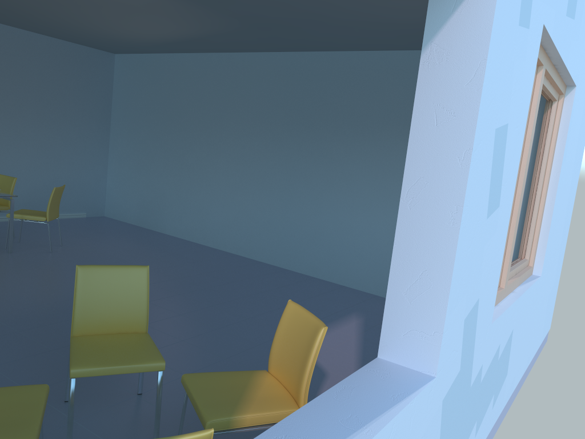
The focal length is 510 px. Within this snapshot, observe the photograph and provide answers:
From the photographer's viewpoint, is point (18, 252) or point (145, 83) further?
point (145, 83)

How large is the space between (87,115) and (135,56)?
1121 mm

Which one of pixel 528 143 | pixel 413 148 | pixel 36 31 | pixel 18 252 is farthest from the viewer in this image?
pixel 36 31

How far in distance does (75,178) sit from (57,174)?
28 centimetres

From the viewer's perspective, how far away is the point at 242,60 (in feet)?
20.8

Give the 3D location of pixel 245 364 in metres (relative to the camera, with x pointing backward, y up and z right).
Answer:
(-3.18, -0.91, -0.30)

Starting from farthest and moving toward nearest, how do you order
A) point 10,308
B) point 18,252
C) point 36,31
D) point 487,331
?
point 36,31, point 18,252, point 10,308, point 487,331

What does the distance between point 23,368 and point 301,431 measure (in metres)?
2.24

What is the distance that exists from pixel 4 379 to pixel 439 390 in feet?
7.42

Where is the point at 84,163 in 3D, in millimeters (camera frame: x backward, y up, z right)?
(-7579, 842, -3107)

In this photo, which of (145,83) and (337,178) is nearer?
(337,178)

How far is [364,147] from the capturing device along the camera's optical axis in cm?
533

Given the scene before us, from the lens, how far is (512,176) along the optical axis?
204 centimetres

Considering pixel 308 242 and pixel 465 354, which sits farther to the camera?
pixel 308 242

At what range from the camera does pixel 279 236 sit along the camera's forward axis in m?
5.93

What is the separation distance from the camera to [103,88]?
763cm

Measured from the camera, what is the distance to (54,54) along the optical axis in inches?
273

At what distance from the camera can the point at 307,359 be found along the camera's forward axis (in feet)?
6.50

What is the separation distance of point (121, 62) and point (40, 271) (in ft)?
13.5

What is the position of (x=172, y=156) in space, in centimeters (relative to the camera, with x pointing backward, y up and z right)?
(-700, 86, -165)

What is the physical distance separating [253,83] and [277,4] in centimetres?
216

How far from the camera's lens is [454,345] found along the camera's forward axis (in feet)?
5.61

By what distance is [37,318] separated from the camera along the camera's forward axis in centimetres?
355
